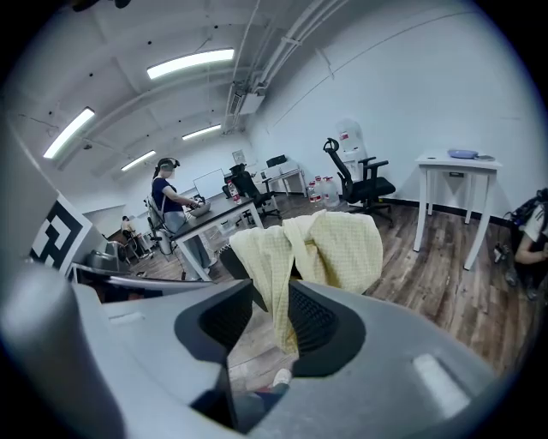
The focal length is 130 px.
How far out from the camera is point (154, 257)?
295.0 centimetres

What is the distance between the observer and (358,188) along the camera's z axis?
1276 millimetres

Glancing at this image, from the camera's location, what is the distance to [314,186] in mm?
2226

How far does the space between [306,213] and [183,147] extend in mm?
4859

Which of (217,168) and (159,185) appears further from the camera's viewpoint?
(217,168)

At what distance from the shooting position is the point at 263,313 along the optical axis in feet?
2.754

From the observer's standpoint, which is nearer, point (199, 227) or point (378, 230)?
point (199, 227)

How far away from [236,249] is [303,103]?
2954 mm

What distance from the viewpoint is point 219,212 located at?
113.3 centimetres

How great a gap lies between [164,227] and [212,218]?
2.562 ft

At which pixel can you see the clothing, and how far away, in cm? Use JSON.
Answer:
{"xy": [341, 249], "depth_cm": 17.1}

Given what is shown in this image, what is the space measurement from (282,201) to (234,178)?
5.219 feet

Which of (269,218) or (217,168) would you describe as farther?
(217,168)

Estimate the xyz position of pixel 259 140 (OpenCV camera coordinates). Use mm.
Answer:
(-434, -2662, 4125)

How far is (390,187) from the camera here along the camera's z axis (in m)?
1.022

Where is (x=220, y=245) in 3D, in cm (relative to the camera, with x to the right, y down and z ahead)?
(-95.8, 53.7, 227.0)

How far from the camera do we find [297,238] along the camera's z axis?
7.07 inches

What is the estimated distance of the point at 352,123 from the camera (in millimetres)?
1434
